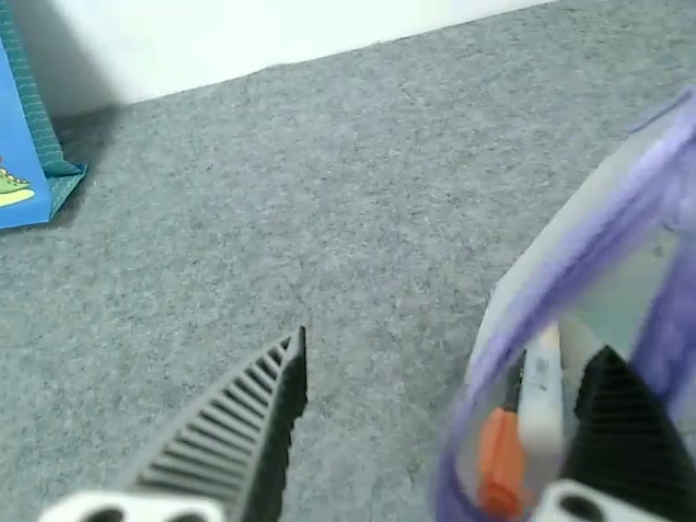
Comparing pixel (590, 410) and pixel (493, 228), the smaller distance from the camera belongs to pixel (590, 410).
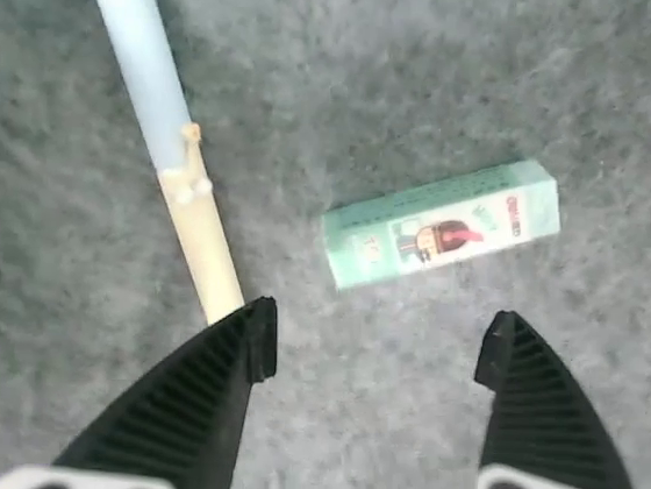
Comparing pixel (498, 351) and the white pen located at (178, 172), the smaller distance from the camera belongs to pixel (498, 351).
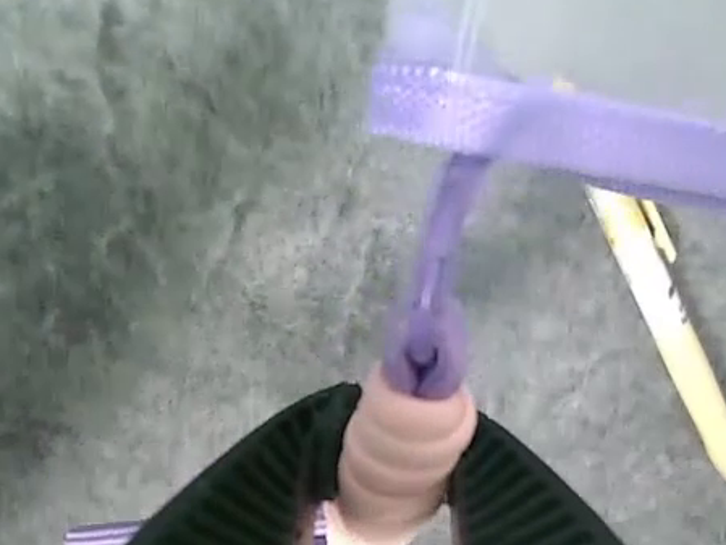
Comparing the pouch located at (683, 47) and pixel (414, 445), the smaller distance from the camera belongs to pixel (414, 445).
